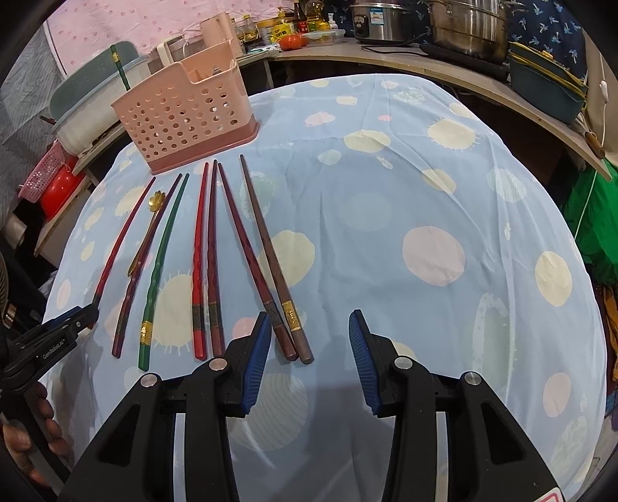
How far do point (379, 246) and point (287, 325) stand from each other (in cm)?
8.2

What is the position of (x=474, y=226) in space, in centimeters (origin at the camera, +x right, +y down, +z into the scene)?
(12.8, -2.6, 15.5)

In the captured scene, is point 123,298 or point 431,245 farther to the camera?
point 123,298

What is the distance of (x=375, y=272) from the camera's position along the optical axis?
153 millimetres

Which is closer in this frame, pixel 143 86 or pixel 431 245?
pixel 431 245

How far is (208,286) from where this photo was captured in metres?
0.169

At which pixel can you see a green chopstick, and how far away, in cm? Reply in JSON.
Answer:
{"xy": [160, 267], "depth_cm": 18.9}

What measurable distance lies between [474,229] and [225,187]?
0.235 meters

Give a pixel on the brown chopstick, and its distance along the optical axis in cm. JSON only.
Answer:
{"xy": [270, 251], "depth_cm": 17.8}

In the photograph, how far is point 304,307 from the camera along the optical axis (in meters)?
0.149

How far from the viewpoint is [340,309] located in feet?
0.474

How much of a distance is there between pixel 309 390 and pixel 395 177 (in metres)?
0.182

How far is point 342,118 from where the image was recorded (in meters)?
0.278

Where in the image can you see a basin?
(98, 105)

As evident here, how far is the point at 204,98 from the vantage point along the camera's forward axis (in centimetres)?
22.3

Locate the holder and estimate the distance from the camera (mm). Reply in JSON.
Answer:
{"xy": [185, 111], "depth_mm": 234}

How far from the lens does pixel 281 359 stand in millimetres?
133

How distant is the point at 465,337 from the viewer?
0.116m

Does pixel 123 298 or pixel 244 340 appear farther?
pixel 123 298

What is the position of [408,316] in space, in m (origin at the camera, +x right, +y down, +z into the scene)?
(0.058, 0.034, 0.133)

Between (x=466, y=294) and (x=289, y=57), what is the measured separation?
0.882m
